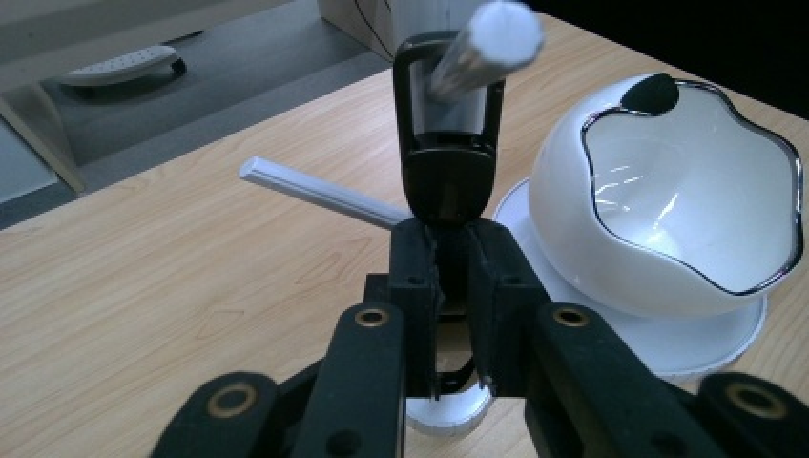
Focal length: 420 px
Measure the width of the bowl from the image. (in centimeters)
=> The real-world width of the bowl is close to 13.6 cm.
